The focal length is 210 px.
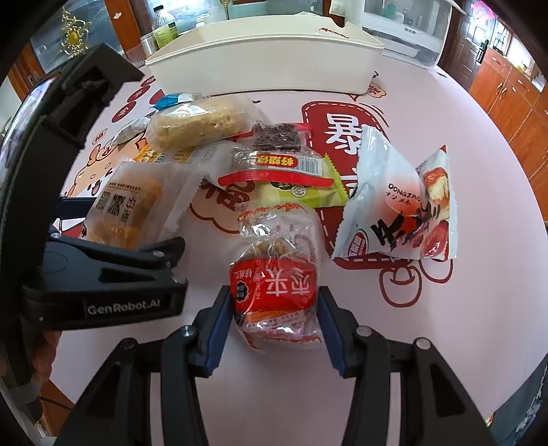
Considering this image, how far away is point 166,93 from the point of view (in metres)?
0.217

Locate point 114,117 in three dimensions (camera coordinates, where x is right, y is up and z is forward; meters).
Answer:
(-0.304, 0.226, 0.262)

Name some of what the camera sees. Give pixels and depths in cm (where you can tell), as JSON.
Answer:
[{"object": "white box", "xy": [260, 65], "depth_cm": 19.1}, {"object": "red-labelled clear snack packet", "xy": [274, 288]}, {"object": "red-and-green seaweed pack", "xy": [288, 165], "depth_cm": 14.1}, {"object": "white DONGZAO pouch", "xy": [397, 206], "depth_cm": 10.7}, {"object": "pink cartoon cloth", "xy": [445, 309], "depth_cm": 12.0}]

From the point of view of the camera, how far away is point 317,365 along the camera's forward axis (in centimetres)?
11.7

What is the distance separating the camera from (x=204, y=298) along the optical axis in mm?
137

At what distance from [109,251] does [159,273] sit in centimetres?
2.9

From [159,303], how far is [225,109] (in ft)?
0.498

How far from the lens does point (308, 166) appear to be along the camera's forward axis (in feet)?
0.468

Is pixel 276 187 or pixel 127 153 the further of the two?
pixel 127 153

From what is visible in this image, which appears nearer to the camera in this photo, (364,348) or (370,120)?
(364,348)

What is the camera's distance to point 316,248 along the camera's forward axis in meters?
0.119

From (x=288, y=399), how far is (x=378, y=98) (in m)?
0.350

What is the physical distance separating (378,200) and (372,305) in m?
0.071

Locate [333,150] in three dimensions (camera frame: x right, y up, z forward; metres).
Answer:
(0.056, 0.082, 0.182)

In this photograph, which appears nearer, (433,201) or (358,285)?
(433,201)

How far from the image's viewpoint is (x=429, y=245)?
0.378ft

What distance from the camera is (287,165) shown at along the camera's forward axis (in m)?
0.141

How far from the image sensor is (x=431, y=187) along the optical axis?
10.4 centimetres
